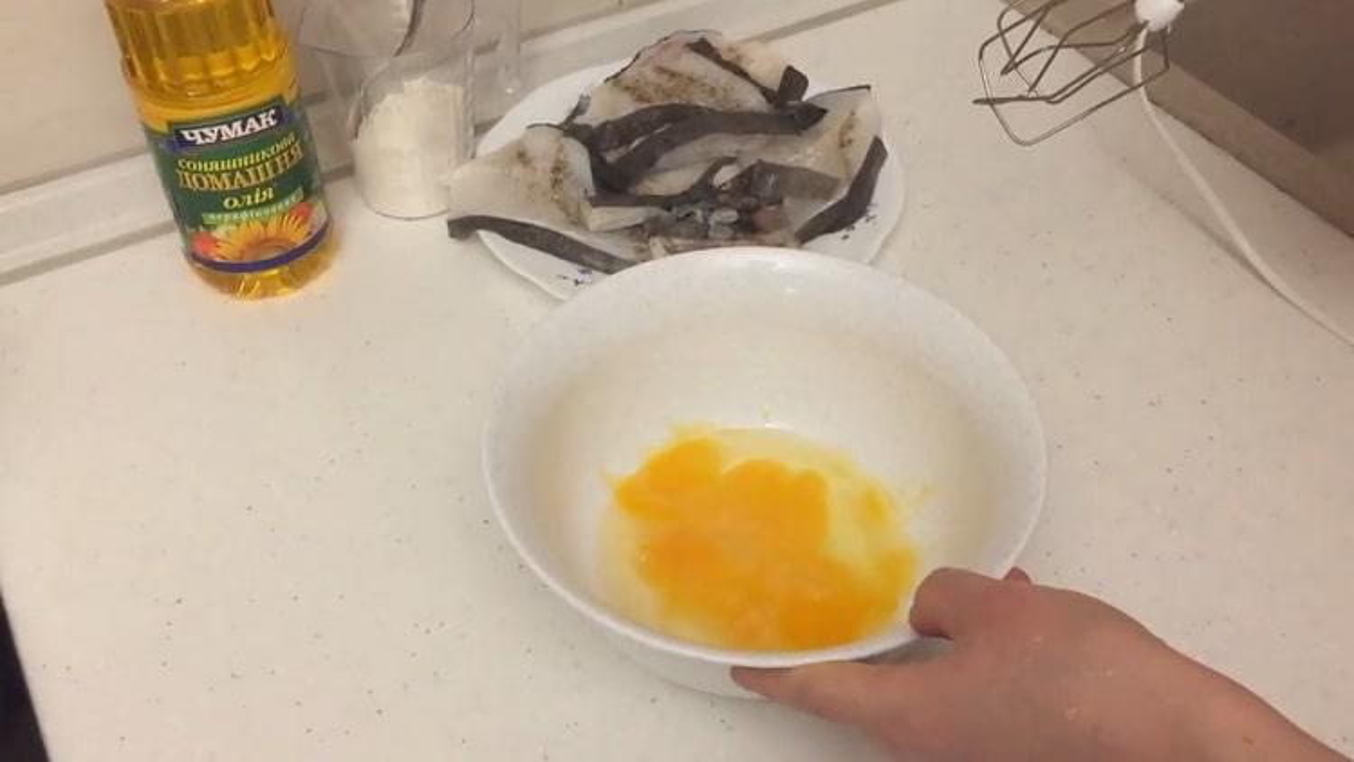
the white ceramic bowl seen at x=739, y=380 distance to camera: 968 mm
the white oval plate z-depth: 1013 mm
width of the white ceramic bowl seen at x=739, y=380 in scene: 211 mm
the white oval plate overall length: 223 mm
the green bottle label depth (from camera): 944 mm
